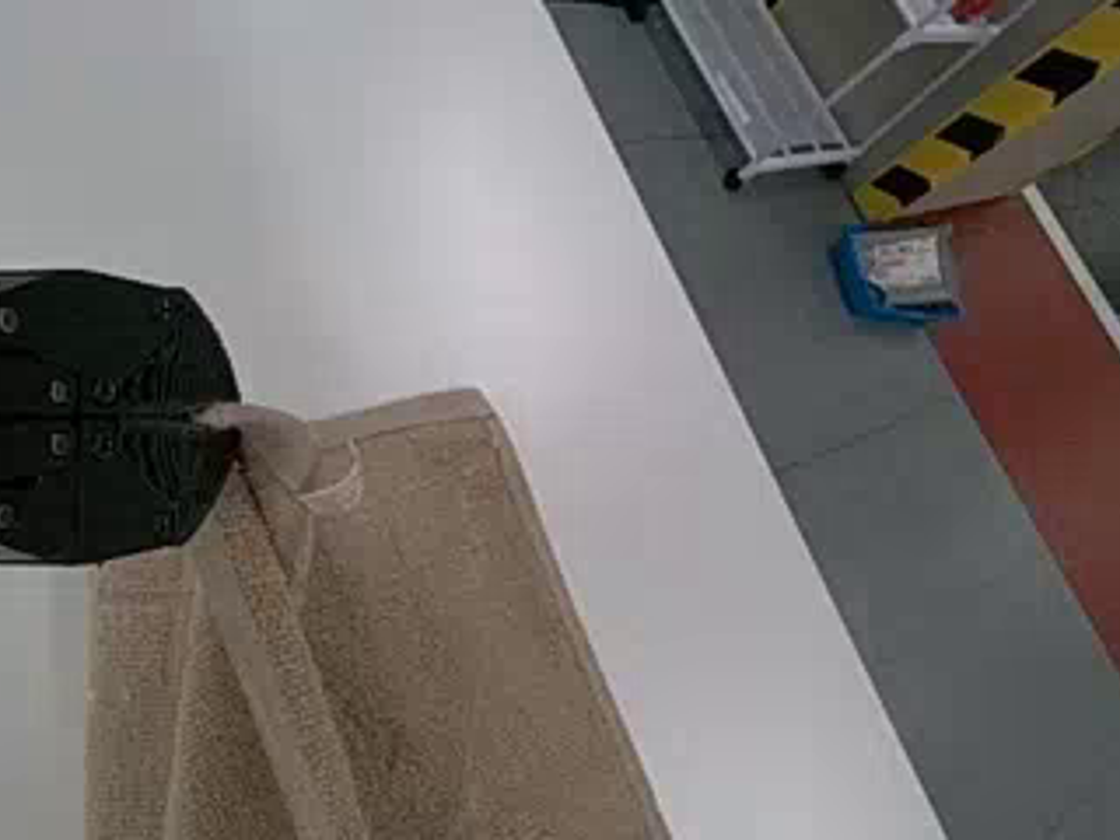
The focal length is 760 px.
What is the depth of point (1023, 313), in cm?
211.8
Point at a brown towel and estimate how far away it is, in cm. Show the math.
Position in the image: (348, 691)
Opposite edges: (92, 616), (575, 616)
Apparent span = 575 - 92 = 483 px
True span ~ 18.7 cm
Depth = focal length * true span / apparent span = 760 * 18.7 / 483 = 29.4 cm
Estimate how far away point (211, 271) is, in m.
0.328
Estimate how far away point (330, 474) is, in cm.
30.2
